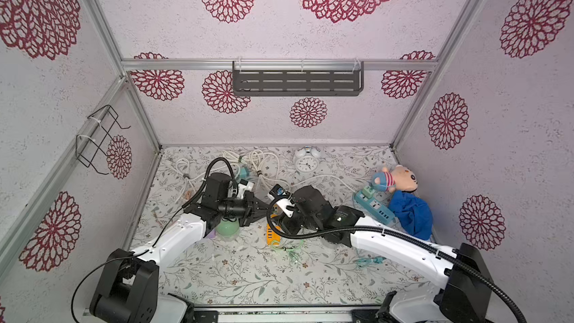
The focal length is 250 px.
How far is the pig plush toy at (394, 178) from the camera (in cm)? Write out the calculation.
Edge pixels: (371, 178), (416, 178)
Actual span ≈ 17.5 cm
Span in pixels = 416 - 371 = 45 px
Depth = focal length * actual span / span in pixels = 250 * 17.5 / 45 = 97.2 cm
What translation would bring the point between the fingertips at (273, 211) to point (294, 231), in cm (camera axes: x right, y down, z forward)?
5.6, 4.5, -7.5
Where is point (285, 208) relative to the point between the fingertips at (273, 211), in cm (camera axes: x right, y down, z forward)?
2.9, -2.4, -10.1
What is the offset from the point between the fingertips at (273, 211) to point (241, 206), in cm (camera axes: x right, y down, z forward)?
-9.5, -2.4, -5.7
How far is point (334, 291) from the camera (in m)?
0.820
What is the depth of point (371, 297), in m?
0.807
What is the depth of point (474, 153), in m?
0.824
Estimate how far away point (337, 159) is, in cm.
118.7
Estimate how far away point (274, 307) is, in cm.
78.6
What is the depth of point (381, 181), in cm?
102.5
